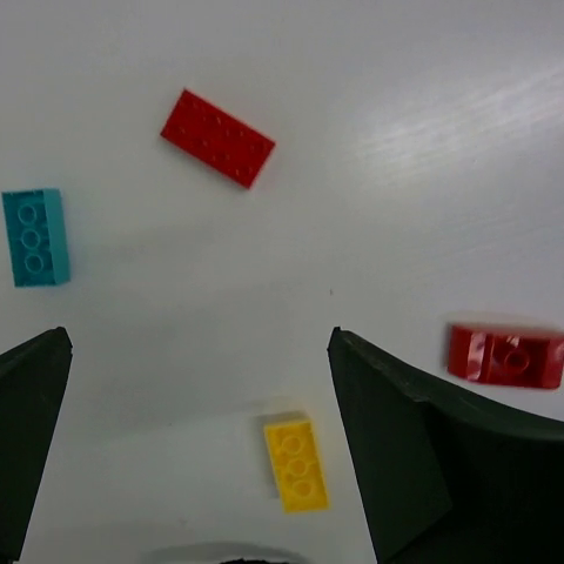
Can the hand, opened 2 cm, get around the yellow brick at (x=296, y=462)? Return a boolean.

false

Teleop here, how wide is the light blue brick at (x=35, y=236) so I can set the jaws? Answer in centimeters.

3.6

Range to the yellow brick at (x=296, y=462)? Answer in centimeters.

29.9

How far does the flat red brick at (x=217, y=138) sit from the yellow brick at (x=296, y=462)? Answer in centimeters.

21.0

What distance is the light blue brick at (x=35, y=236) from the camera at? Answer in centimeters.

30.0

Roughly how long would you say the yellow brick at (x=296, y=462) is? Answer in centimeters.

6.3

